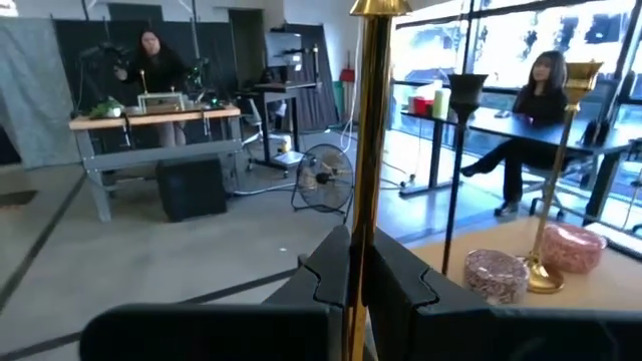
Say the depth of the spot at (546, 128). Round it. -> about 2.1 m
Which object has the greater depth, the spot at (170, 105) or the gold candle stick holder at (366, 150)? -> the spot at (170, 105)
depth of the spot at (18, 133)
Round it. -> about 4.0 m
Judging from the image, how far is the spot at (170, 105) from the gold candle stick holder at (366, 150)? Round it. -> about 2.9 m
